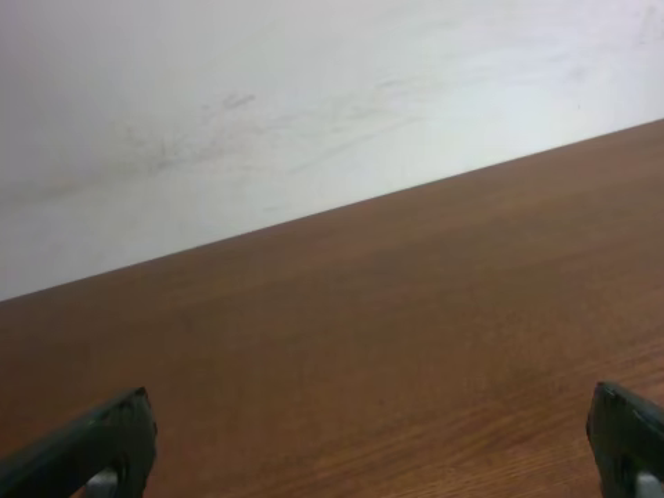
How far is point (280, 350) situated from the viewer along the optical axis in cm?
39.8

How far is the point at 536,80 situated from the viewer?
0.578m

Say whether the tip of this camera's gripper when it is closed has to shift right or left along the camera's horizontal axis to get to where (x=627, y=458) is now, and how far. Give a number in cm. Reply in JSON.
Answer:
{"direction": "right", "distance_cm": 4.5}

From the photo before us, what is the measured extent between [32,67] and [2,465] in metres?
0.586

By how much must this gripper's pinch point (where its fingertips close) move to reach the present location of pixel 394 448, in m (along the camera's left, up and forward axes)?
(-0.032, -0.093, 0.187)

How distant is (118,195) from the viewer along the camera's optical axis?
60.3 cm

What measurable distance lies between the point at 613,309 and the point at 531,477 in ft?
0.534

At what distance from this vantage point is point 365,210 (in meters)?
0.604

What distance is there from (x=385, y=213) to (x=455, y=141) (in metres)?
0.147

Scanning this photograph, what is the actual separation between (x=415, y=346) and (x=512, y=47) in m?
0.425

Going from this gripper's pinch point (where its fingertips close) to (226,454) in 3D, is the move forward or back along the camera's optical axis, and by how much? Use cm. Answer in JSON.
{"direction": "forward", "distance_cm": 22.2}

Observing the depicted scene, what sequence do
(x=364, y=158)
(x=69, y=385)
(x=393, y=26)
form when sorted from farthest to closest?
(x=364, y=158) > (x=393, y=26) > (x=69, y=385)

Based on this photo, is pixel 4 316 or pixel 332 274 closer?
pixel 332 274

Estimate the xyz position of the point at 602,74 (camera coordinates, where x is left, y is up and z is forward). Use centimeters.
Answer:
(-37.2, 24.2, 58.1)

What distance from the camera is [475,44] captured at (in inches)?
21.65

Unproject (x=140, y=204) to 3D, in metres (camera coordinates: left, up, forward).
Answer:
(0.248, 0.059, 0.611)

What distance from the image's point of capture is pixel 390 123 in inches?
23.17

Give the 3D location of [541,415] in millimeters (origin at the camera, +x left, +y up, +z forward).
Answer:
(-132, -105, 271)

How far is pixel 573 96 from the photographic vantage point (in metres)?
0.591

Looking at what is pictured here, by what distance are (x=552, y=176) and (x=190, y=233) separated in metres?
0.487

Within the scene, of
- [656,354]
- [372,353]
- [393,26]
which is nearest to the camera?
[656,354]

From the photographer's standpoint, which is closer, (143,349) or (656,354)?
(656,354)

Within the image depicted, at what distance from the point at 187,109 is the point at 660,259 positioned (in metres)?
0.530

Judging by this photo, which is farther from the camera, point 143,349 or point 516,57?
point 516,57

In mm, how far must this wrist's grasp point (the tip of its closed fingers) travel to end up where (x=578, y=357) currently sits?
268

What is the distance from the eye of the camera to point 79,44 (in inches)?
20.42

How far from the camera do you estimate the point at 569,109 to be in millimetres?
600
